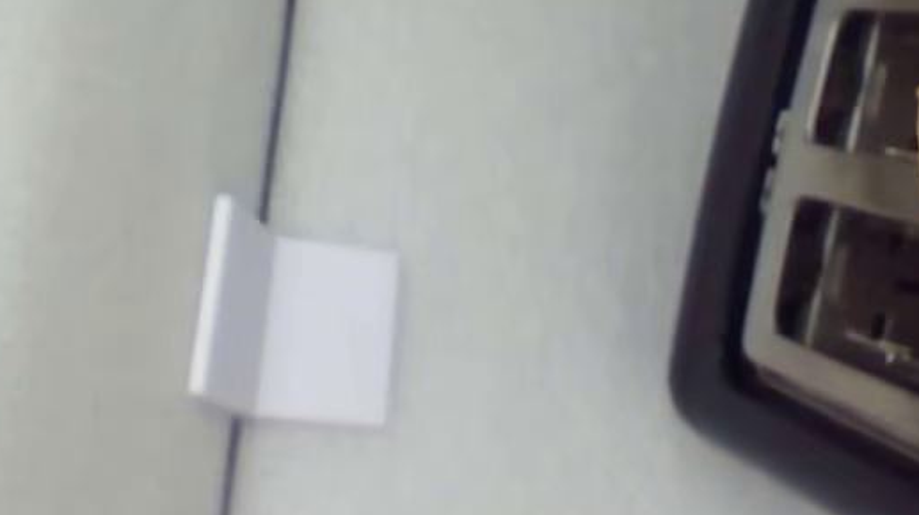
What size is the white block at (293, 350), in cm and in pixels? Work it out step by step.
Physical size ≈ 6.9 cm
Edges: (285, 420), (308, 240)
Size in pixels = √((308 - 285)² + (420 - 240)²) = 181 px
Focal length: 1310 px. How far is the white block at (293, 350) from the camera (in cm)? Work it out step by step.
Distance = focal length · physical size / size in pixels = 1310 · 6.9 / 181 = 49.9 cm
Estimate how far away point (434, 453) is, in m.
0.532
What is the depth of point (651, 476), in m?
0.572
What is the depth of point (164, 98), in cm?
46.2
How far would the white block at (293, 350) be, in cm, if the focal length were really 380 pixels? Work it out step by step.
Distance = focal length · physical size / size in pixels = 380 · 6.9 / 181 = 14.5 cm
